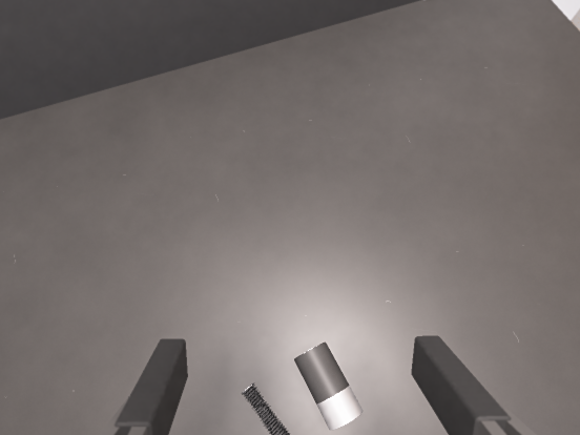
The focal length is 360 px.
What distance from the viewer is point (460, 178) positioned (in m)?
0.322

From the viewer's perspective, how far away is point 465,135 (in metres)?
0.340

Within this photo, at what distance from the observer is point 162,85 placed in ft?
1.233

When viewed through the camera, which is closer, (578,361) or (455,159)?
(578,361)

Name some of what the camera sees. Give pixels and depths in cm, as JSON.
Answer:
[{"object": "battery", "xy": [328, 387], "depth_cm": 23.4}, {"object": "bolt", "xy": [278, 432], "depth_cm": 23.4}]

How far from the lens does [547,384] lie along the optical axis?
0.256 metres

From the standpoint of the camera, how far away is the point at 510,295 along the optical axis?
280 mm

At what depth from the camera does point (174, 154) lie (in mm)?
341

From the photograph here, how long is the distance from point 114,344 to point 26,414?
76mm

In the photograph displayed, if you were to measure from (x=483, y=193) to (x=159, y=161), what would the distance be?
0.293 m

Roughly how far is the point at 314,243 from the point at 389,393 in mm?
124

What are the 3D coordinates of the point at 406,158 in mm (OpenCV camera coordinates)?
(104, -53, 332)

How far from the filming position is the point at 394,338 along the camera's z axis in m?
0.270

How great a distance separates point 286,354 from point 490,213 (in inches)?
8.03

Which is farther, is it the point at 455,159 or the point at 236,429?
the point at 455,159

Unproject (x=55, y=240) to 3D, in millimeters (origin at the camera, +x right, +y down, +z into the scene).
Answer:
(-208, 20, 309)

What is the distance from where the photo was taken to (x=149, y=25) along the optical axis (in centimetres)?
51.2
